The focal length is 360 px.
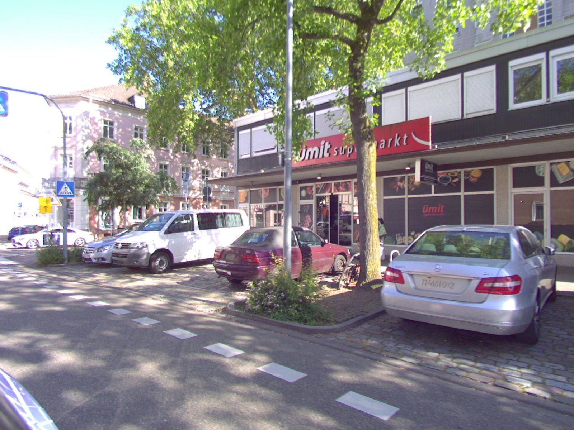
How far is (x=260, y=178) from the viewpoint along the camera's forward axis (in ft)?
58.5

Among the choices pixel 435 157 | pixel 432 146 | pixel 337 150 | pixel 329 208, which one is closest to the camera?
pixel 432 146

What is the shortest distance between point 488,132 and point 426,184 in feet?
8.56

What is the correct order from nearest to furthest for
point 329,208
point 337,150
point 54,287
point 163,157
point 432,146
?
point 54,287 → point 432,146 → point 337,150 → point 329,208 → point 163,157

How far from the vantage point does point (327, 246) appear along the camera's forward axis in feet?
31.4

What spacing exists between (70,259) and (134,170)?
4279 mm

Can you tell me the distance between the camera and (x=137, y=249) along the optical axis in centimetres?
1062

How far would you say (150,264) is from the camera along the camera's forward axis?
1086 cm

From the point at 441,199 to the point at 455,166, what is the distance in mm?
1232

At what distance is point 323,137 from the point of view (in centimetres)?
1384

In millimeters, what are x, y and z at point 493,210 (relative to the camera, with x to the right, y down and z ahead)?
(6884, -144, 11666)

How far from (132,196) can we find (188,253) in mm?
5692

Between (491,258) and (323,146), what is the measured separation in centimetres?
1017

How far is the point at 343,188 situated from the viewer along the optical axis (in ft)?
51.7

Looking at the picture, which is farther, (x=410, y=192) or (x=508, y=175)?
(x=410, y=192)

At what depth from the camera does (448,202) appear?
12625mm

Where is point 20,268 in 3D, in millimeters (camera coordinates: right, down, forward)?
(-9172, 1790, 12706)

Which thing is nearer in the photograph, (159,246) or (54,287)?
(54,287)

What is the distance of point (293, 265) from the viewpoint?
27.7 feet

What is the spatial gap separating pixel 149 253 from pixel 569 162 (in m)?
12.7

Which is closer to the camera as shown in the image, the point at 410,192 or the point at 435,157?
the point at 435,157

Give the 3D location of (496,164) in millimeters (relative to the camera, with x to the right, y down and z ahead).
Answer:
(6938, -1625, 11607)

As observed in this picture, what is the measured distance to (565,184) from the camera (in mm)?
10312
